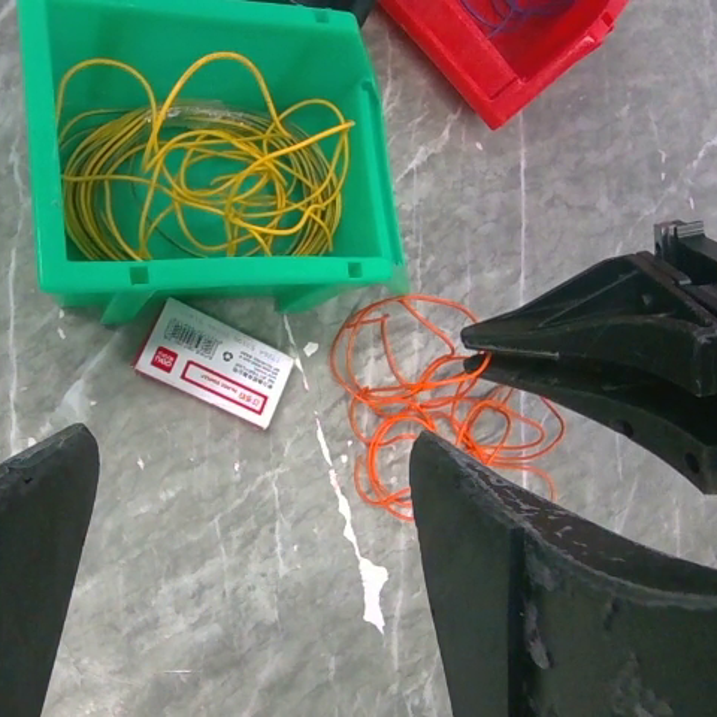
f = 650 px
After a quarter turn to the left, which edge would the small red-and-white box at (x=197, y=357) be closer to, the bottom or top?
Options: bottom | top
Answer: bottom
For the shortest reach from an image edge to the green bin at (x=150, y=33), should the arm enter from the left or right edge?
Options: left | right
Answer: left
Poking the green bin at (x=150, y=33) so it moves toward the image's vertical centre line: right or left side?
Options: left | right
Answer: left
